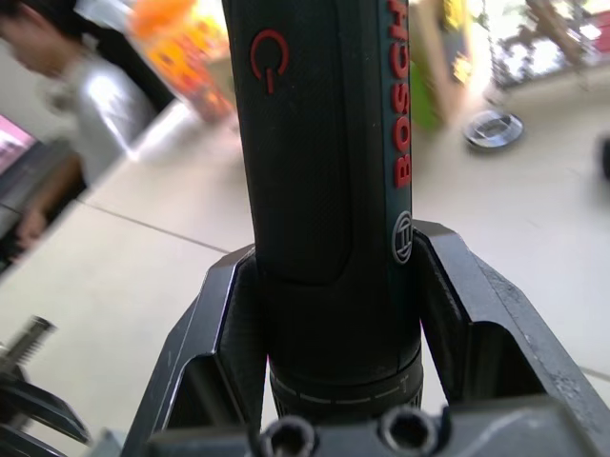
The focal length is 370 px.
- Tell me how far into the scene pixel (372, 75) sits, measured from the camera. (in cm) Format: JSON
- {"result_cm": 6.1}
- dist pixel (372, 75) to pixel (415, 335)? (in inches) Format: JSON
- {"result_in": 2.1}
